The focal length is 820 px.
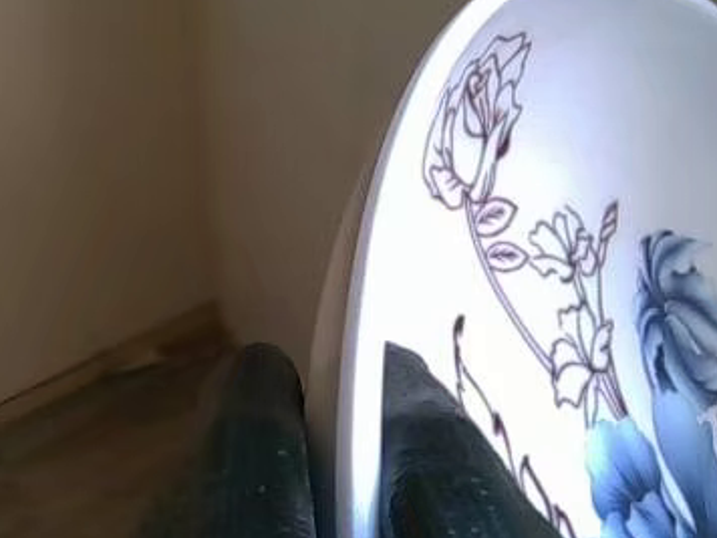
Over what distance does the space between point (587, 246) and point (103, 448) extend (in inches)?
34.14

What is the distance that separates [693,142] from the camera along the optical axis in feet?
0.559

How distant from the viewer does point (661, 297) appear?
0.172 metres

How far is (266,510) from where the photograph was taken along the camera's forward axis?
60mm

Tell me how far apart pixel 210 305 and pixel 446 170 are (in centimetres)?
82.3

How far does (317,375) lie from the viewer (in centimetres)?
7.6

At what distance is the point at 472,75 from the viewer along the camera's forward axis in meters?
0.122

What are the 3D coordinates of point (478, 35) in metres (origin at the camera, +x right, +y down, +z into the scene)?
(0.015, -0.030, 0.109)

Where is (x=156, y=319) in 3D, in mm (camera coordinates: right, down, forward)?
(-226, 56, 892)

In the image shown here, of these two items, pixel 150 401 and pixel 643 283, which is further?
pixel 150 401

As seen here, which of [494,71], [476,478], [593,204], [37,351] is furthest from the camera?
[37,351]

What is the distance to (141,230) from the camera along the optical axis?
0.799m

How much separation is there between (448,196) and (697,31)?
6.0 cm

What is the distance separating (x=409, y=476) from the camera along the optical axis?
0.066 m

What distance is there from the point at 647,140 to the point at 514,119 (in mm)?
39

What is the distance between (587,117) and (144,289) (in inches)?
29.54

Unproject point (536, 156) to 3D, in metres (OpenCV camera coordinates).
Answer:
(0.029, -0.019, 0.144)

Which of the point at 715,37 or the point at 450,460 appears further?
the point at 715,37

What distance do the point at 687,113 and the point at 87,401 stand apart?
857 mm

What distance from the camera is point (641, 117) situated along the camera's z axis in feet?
0.523

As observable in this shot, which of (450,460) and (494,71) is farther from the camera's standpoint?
(494,71)

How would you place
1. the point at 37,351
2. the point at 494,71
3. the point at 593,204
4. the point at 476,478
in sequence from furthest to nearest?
1. the point at 37,351
2. the point at 593,204
3. the point at 494,71
4. the point at 476,478

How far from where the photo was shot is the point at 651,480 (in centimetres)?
15.5
